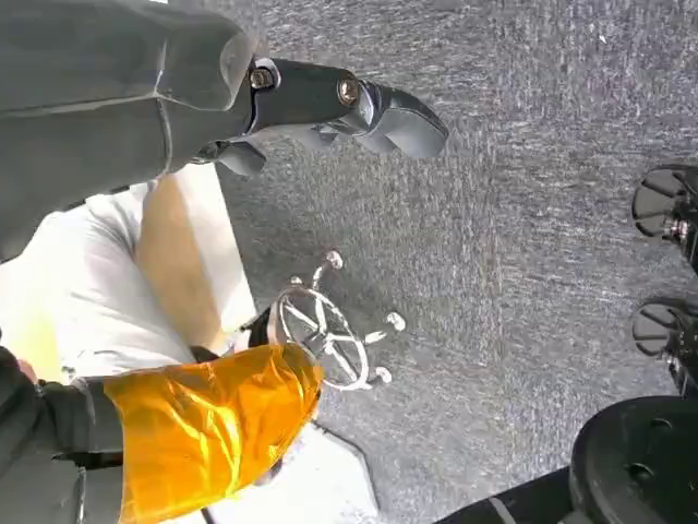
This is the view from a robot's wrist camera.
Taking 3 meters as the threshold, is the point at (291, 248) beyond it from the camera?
No.
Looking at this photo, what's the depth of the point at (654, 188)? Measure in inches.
26.2 inches.
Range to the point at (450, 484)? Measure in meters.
1.431 meters.
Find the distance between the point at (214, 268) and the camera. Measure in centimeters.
160.7 centimeters.
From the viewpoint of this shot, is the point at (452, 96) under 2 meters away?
Yes.
